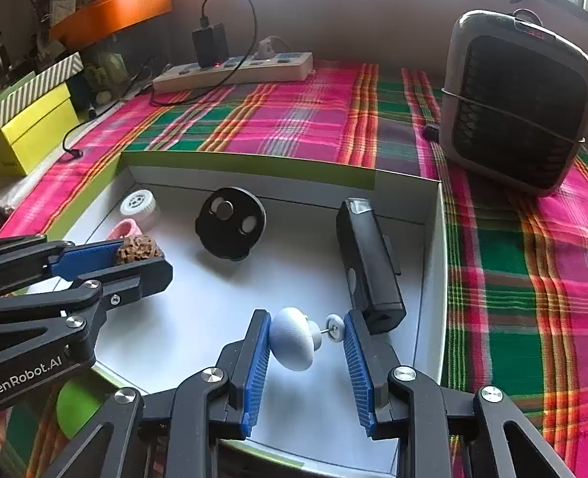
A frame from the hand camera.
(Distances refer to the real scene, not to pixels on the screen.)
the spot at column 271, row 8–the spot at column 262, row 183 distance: 44.1 cm
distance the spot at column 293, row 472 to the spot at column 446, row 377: 8.1 cm
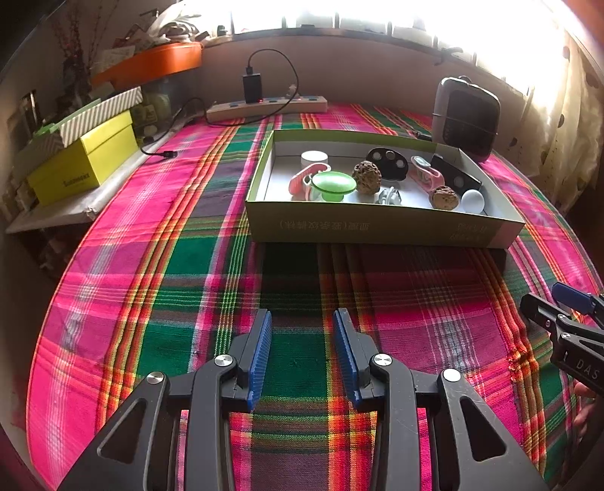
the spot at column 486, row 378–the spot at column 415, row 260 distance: 10.0 cm
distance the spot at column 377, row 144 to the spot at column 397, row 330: 21.4 cm
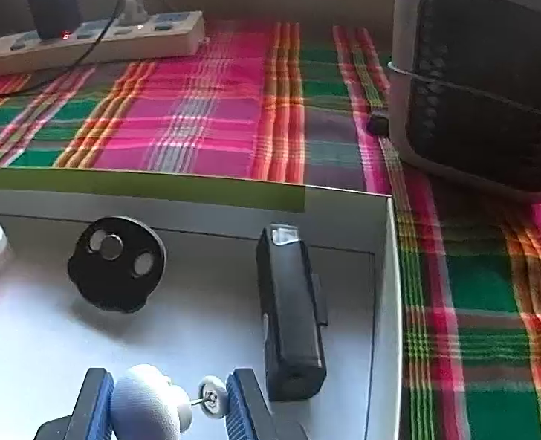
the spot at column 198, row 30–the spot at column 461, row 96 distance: 29.1 cm
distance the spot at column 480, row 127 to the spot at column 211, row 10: 40.4 cm
